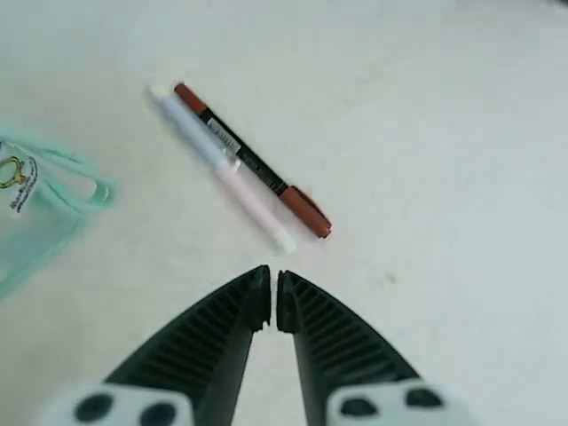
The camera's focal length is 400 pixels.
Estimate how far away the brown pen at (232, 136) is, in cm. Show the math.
Real span ~ 15.2 cm
Edge pixels: (180, 83), (329, 234)
Apparent span = sqrt((329 - 180)**2 + (234 - 83)**2) = 212 px
Depth = focal length * real span / apparent span = 400 * 15.2 / 212 = 28.7 cm
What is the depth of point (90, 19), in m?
0.288
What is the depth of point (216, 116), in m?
0.288
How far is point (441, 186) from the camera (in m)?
0.303
